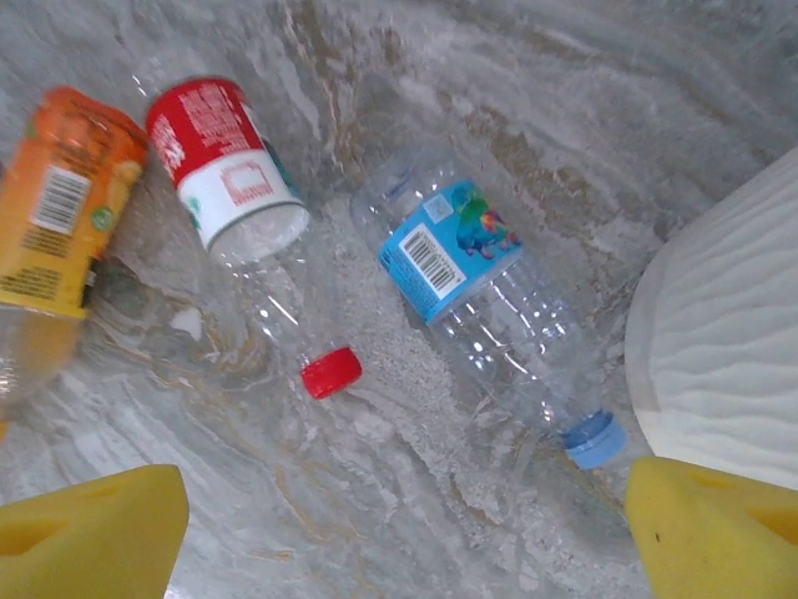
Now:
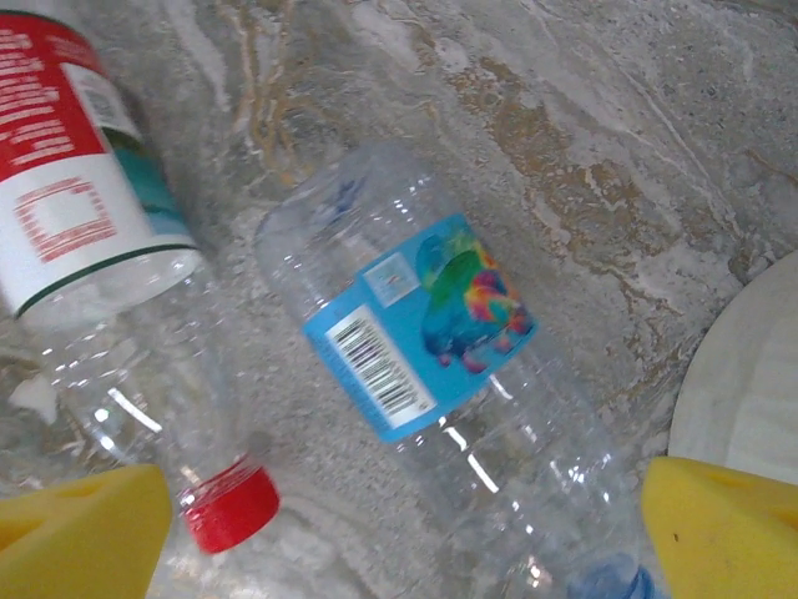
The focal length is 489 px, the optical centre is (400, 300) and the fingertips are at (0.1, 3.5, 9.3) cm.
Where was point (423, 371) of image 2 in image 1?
[458, 258]
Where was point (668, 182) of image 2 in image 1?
[608, 178]
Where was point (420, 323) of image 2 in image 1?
[455, 231]
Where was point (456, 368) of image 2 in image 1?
[477, 256]
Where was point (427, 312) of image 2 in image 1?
[459, 225]
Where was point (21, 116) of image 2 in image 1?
[223, 127]
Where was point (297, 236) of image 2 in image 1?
[379, 192]
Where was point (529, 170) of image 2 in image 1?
[516, 172]
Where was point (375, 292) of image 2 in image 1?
[429, 214]
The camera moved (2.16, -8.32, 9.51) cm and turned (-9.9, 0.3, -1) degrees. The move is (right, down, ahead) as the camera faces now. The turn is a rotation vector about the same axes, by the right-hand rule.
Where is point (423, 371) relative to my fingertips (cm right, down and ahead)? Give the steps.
Same point in image 1: (458, 258)
Lens distortion: small
Without the rotation = (458, 258) rotated by (9.9, -0.3, 1) degrees = (459, 172)
Disparity in y = 172 - 371 = -199 px
Pixels from centre = 172 - 300 = -128 px
Depth = (focal length * move down - pixels from centre * move ahead) / disparity = (489 * (-8.32) - (-128) * 9.51) / (-199) = (-4068.48 - (-1217.28)) / (-199) = -2851.2 / (-199) = 14.3 cm
Right of the camera = (x - centre x) * depth / focal length = (423 - 400) * 14.3 / 489 = 0.7 cm
Down from the camera = (y - centre y) * depth / focal length = (371 - 300) * 14.3 / 489 = 2.1 cm
Offset = (right, down, depth) - fingertips = (0.7, 2.1, 14.3) - (0.1, 3.5, 9.3) = (0.6, -1.4, 5.0) cm
Between the fingers? no
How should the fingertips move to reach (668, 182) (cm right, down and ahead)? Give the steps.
Same point in image 1: (608, 178)
Lens distortion: small
Without the rotation = (608, 178) rotated by (9.9, -0.3, 1) degrees = (620, 88)
Disparity in y = 88 - 182 = -94 px
Pixels from centre = 88 - 300 = -212 px
Depth = (focal length * move down - pixels from centre * move ahead) / disparity = (489 * (-8.32) - (-212) * 9.51) / (-94) = (-4068.48 - (-2016.12)) / (-94) = -2052.36 / (-94) = 21.8 cm
Right of the camera: about 12.1 cm
Down from the camera: about -5.3 cm
Offset = (right, down, depth) - fingertips = (12.1, -5.3, 21.8) - (0.1, 3.5, 9.3) = (12.0, -8.8, 12.5) cm
Between the fingers? no
